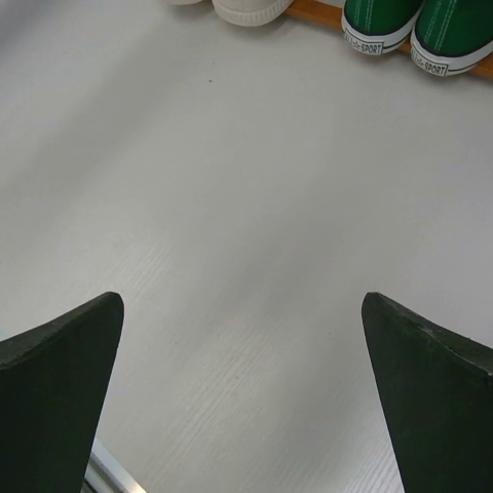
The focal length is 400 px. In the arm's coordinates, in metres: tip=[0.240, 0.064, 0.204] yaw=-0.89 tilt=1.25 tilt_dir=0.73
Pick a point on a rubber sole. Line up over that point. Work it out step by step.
Rubber sole: pixel (440, 66)
Where the gripper would land: (282, 359)
Offset right in the image: about 0.148 m
Offset up in the image: about 0.240 m
Image right, in the arm's axes = (cos(yaw), sin(yaw)) = (cos(-0.89), sin(-0.89)) = (0.629, -0.777)
Image up, in the arm's axes = (-sin(yaw), cos(yaw)) = (0.777, 0.629)
Move = offset right * image right + offset up * image up = 0.148 * (0.629, -0.777) + 0.240 * (0.777, 0.629) = (0.280, 0.036) m
Target = tip + move = (0.240, 0.064) + (0.280, 0.036) = (0.520, 0.100) m
Distance to move = sqrt(0.280^2 + 0.036^2) = 0.282 m
Already lined up (within 0.02 m)? 0.282 >= 0.02, so no
